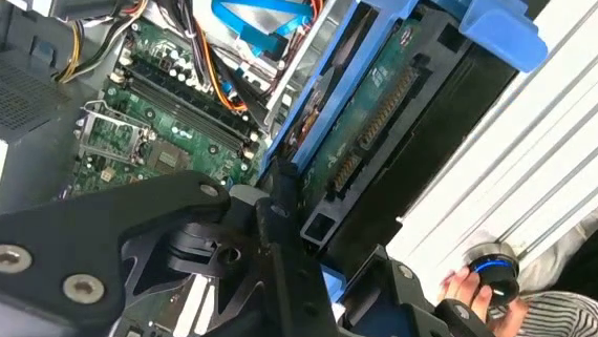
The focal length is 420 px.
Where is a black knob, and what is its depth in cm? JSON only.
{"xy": [494, 269], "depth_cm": 49.4}
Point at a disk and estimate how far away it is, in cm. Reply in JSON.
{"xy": [378, 101], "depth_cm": 11.1}
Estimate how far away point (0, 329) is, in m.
0.061
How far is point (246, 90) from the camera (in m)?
0.363
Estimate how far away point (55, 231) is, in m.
0.073
